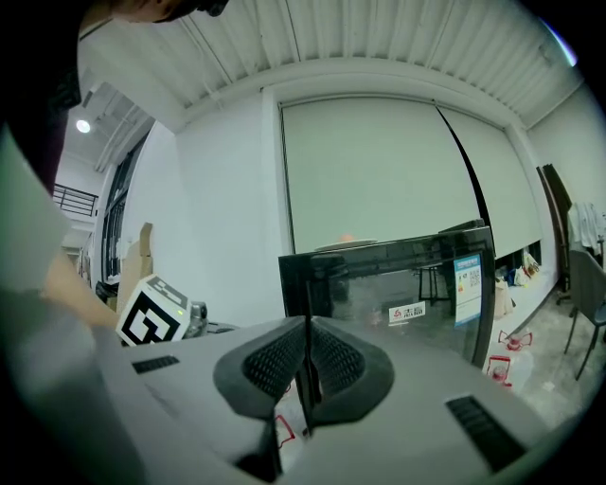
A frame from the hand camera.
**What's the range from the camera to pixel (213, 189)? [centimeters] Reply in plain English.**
Around 89.0 cm.

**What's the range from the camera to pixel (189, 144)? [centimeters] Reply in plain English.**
Around 100.1 cm.

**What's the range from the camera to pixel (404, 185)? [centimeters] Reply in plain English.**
Around 88.7 cm.

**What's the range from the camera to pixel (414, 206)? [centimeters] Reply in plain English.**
Around 86.9 cm.

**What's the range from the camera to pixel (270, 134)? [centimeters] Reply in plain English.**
Around 85.1 cm.

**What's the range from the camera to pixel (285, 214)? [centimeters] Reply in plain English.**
Around 88.6 cm.

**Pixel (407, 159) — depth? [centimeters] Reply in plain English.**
Roughly 89.9 cm.

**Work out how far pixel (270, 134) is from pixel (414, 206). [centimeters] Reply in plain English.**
About 114.5 cm.

